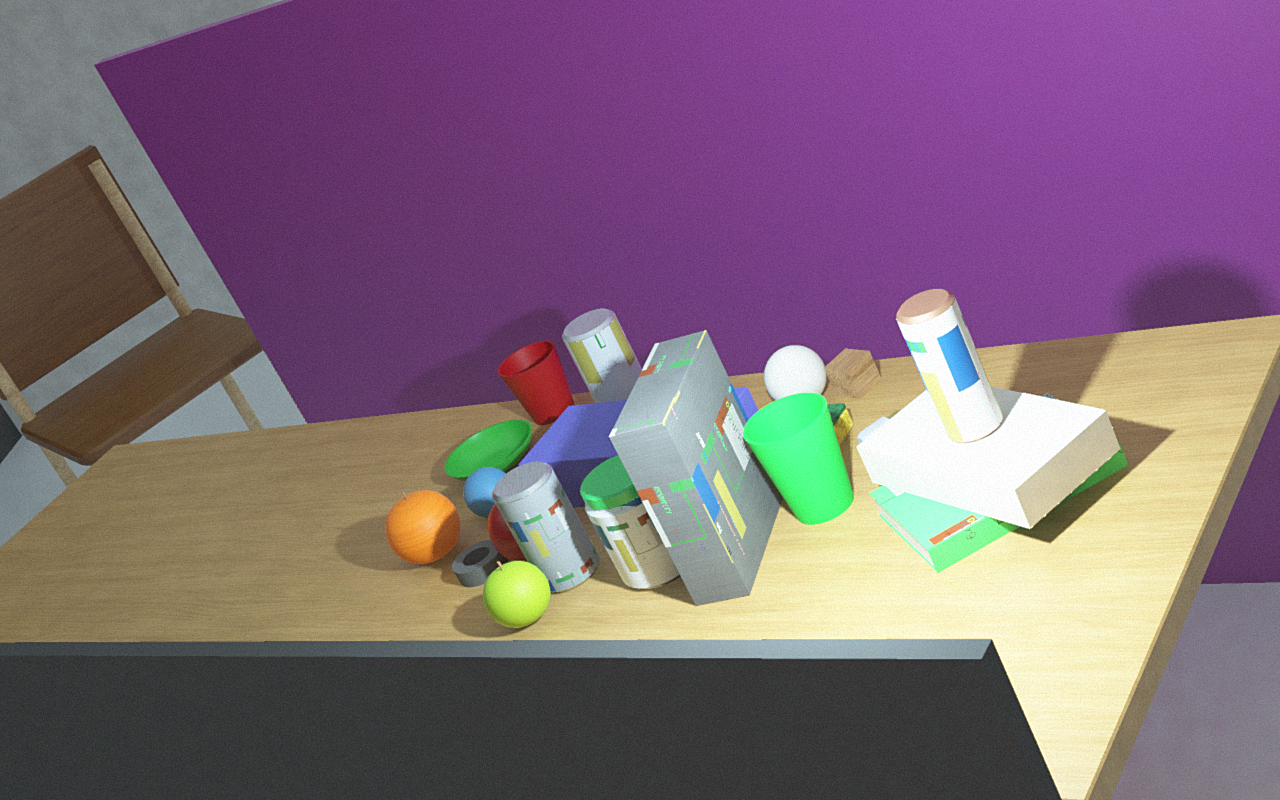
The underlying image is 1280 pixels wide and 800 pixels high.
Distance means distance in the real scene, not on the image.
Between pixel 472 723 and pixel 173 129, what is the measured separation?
5.406ft

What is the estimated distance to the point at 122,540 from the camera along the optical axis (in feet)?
8.184

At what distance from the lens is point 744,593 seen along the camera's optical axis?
1.710m

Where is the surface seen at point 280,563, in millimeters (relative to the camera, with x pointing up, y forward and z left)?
(-196, 2214, 430)

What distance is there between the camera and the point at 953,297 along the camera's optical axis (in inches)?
62.63

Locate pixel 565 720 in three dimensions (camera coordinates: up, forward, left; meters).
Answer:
(-0.250, 1.441, 0.058)

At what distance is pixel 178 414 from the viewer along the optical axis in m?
4.763

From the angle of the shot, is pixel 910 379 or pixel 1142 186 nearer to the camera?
pixel 910 379

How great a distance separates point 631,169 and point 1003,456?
1.009 m

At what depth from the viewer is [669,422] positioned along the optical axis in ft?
5.380

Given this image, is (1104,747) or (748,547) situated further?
(748,547)

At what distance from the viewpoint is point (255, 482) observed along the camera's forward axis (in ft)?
8.096

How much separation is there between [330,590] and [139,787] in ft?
1.054

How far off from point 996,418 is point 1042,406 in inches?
1.72

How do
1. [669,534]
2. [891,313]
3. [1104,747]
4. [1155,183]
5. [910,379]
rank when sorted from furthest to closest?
1. [891,313]
2. [1155,183]
3. [910,379]
4. [669,534]
5. [1104,747]

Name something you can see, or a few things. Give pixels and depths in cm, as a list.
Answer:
- ball (481, 490): 203.9 cm
- block (852, 373): 193.3 cm

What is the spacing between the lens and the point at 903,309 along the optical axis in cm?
160.4

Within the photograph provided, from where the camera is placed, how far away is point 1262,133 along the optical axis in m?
2.014
